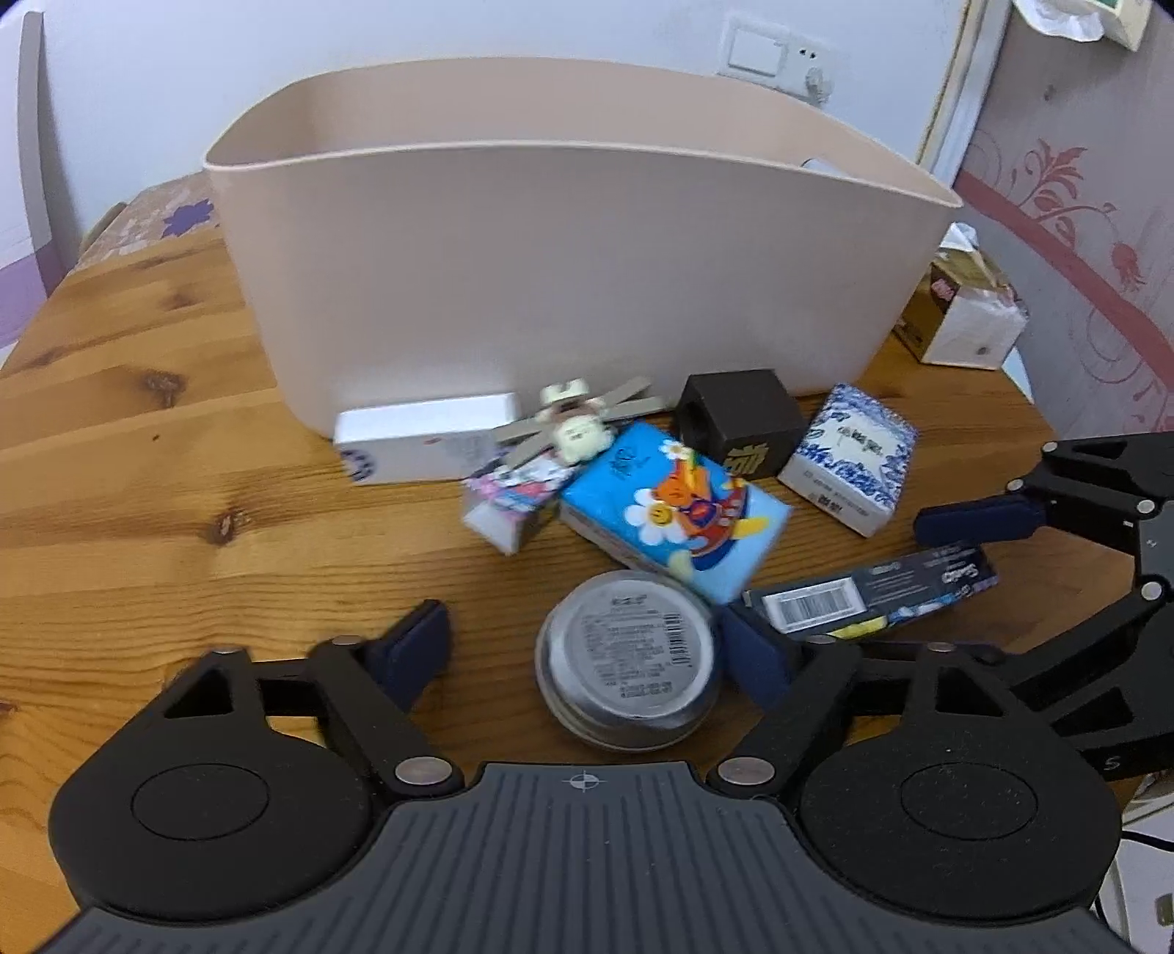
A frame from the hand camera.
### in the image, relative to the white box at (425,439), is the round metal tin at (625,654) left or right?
right

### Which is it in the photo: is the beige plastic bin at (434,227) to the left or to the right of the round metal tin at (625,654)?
left

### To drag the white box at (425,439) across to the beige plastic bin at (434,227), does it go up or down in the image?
up

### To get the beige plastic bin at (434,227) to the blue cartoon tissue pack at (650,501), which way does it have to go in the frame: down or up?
down

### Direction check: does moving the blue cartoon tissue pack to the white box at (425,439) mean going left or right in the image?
left

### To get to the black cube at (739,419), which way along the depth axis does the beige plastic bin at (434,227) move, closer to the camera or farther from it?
farther

